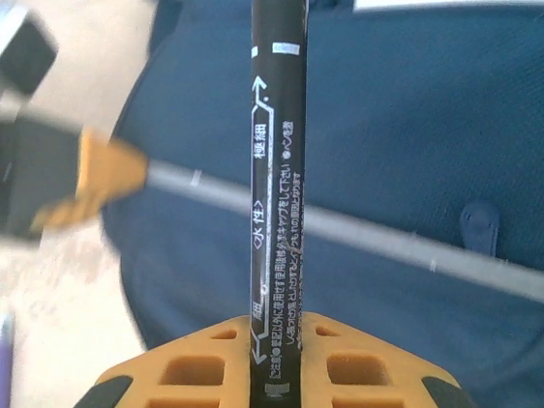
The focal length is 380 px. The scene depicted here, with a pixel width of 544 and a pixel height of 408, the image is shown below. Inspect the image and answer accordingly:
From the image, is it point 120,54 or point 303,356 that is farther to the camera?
point 120,54

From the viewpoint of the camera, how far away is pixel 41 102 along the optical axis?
0.502 meters

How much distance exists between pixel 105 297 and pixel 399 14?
0.342 m

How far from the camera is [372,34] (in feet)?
0.624

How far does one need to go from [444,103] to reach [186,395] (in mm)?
159

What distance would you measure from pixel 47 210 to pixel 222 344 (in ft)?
0.521

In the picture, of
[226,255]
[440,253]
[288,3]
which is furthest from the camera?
[226,255]

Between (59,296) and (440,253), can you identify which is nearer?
(440,253)

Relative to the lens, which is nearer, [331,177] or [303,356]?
[303,356]

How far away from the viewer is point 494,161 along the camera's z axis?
15.5 cm

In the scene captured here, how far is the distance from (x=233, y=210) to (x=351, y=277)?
7.2 cm

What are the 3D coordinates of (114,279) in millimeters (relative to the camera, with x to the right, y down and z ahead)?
(-150, 73, 366)

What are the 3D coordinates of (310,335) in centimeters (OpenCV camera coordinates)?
(0.8, 2.7, 7.9)

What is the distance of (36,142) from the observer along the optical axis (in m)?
0.198

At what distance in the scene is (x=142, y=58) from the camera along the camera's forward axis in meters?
0.403

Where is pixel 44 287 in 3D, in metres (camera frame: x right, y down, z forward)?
(-0.253, 0.093, 0.424)

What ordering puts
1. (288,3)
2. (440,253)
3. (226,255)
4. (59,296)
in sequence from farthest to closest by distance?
(59,296) → (226,255) → (440,253) → (288,3)

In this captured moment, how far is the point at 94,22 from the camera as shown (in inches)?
18.45

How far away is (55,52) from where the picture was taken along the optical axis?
24.8 cm

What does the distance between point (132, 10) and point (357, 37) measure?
343 millimetres

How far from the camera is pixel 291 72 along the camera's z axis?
6.0 cm

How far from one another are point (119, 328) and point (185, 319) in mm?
162

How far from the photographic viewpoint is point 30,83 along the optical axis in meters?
0.237
